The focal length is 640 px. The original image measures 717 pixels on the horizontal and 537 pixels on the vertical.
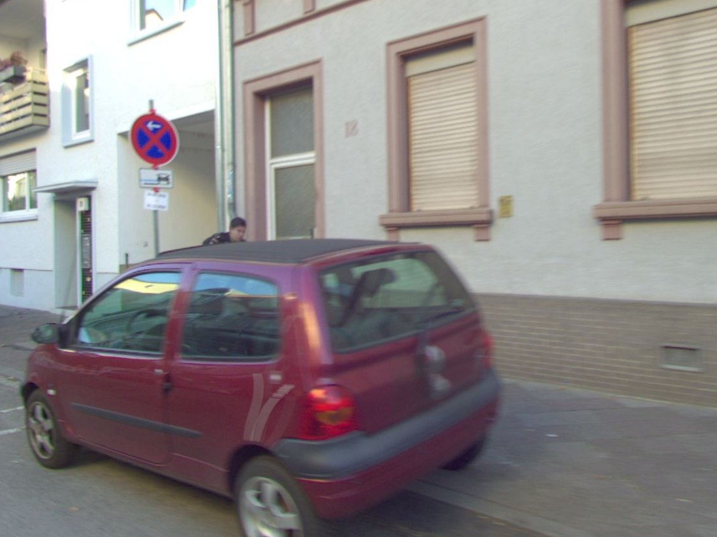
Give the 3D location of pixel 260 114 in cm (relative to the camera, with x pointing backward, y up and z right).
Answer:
(-877, 206, -134)

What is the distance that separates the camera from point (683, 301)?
500cm

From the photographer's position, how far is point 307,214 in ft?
28.8

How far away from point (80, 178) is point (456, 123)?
8353mm

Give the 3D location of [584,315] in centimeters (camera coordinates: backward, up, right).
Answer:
(-556, -39, 198)

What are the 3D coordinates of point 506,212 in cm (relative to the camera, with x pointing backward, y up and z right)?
(-613, 52, 144)

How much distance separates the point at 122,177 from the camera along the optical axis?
37.1ft

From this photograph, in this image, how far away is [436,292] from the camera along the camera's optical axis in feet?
10.9

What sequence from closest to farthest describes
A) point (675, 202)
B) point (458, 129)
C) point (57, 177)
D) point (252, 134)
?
point (675, 202)
point (458, 129)
point (252, 134)
point (57, 177)

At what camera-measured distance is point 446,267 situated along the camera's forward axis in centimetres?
350

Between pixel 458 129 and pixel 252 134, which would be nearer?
pixel 458 129

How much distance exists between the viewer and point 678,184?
526cm

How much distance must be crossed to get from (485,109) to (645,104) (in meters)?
1.49

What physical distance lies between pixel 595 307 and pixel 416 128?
2.77 metres

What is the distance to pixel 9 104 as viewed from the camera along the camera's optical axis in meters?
13.4

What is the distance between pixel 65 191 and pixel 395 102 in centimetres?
829

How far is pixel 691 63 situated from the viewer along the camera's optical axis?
16.9 ft

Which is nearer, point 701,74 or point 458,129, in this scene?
point 701,74

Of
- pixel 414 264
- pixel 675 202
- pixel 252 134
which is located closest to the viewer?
pixel 414 264

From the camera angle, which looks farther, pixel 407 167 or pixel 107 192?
pixel 107 192

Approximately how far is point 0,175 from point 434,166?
1245cm

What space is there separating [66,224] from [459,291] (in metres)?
11.6

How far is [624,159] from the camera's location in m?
5.40
